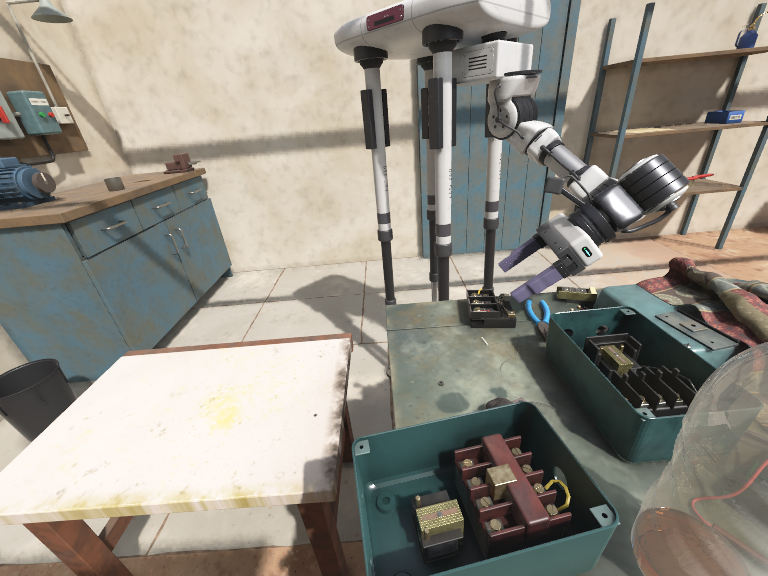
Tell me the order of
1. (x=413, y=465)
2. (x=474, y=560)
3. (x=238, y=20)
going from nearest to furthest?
1. (x=474, y=560)
2. (x=413, y=465)
3. (x=238, y=20)

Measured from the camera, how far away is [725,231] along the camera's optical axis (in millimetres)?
2394

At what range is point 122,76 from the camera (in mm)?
2186

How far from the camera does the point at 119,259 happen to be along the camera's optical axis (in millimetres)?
1600

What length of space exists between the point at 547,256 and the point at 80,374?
305.4 centimetres

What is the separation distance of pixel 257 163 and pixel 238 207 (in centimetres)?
38.3

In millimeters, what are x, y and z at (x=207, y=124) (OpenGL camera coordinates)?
(-1234, 1143, -2326)

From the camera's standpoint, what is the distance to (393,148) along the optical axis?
2424mm

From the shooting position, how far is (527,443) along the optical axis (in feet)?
1.153

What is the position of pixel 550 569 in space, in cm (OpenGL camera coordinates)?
(12.4, -20.9, -24.7)

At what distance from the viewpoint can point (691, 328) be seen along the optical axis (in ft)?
1.449

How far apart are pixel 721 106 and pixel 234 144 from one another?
3.458 meters

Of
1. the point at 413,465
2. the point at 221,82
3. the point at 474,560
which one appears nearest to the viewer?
the point at 474,560

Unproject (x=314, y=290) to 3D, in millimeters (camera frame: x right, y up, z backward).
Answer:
(-507, -18, -2427)

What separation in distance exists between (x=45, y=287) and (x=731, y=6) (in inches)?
162.17

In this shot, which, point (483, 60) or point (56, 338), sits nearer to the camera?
point (483, 60)

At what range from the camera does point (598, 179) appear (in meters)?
0.784

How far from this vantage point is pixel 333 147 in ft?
7.914

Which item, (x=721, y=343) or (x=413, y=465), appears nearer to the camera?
(x=413, y=465)

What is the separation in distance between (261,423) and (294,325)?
1.307 metres

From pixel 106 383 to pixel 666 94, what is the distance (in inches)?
135.76

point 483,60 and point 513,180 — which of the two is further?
point 513,180

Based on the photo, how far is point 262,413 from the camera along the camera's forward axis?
0.783 meters
